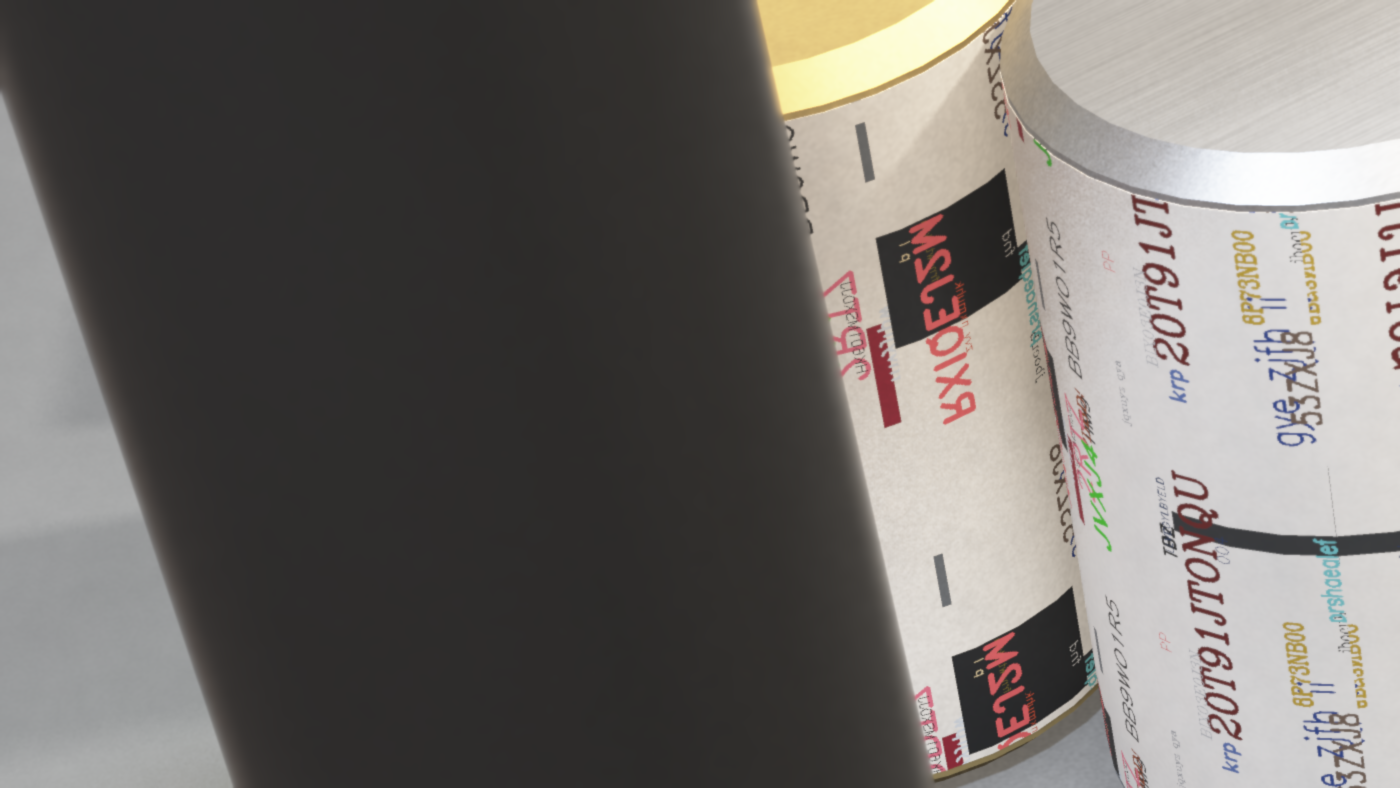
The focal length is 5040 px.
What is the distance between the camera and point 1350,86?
1.823ft

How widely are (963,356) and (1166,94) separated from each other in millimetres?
57

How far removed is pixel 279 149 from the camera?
0.264 meters

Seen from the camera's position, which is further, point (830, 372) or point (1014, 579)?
point (1014, 579)

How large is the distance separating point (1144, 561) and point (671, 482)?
0.314m

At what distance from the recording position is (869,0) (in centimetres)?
58.7

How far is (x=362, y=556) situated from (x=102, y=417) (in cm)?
61.8

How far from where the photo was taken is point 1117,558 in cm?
59.6

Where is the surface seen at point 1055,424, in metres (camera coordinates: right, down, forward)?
(0.044, 0.004, 0.621)

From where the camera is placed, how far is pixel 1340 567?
575 millimetres

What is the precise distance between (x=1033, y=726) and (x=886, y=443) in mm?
53

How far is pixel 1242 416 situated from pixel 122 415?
0.961 ft

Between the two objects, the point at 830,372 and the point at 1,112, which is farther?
the point at 1,112

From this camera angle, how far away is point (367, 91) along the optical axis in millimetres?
262

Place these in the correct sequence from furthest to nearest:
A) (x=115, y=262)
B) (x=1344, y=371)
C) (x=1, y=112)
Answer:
(x=1, y=112)
(x=1344, y=371)
(x=115, y=262)

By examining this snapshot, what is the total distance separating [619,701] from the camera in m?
0.287

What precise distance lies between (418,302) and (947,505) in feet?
1.144

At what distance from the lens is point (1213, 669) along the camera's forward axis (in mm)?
593

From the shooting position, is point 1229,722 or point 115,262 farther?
point 1229,722

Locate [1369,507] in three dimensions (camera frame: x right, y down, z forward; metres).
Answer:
(0.076, 0.013, 0.570)

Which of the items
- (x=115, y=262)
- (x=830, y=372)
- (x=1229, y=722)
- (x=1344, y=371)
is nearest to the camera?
(x=115, y=262)

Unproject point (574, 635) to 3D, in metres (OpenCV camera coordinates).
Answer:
(-0.007, 0.014, 0.284)

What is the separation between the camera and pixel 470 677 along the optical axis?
0.284 metres
